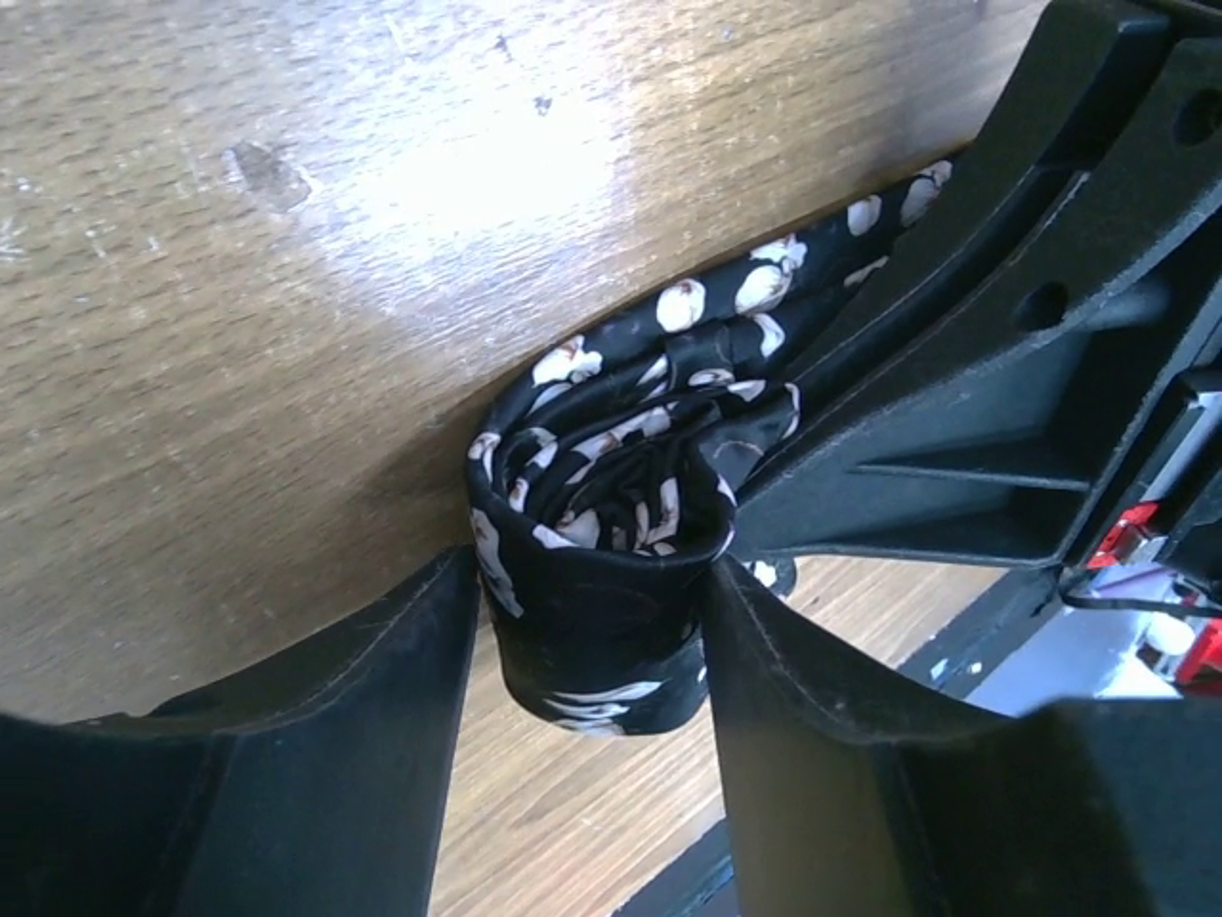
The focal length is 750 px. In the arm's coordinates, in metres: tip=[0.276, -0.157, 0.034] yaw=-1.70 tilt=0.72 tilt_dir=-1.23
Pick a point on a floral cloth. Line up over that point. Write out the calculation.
Floral cloth: at (613, 453)
Where the gripper would land: (584, 561)
Error right in the image ≈ 0.011 m
Error up in the image ≈ 0.020 m
Image right, in the arm's axes = (cos(yaw), sin(yaw)) = (cos(-1.70), sin(-1.70)) = (-0.129, -0.992)
Image up, in the arm's axes = (-sin(yaw), cos(yaw)) = (0.992, -0.129)
Move = error right × image right + error up × image up = 0.011 × (-0.129, -0.992) + 0.020 × (0.992, -0.129) = (0.018, -0.013) m
Goal = tip + move = (0.276, -0.157) + (0.018, -0.013) = (0.294, -0.170) m
Distance to move = √(0.018² + (-0.013)²) = 0.022 m
Lined up to begin with (within 0.02 m)? 0.022 ≥ 0.02, so no
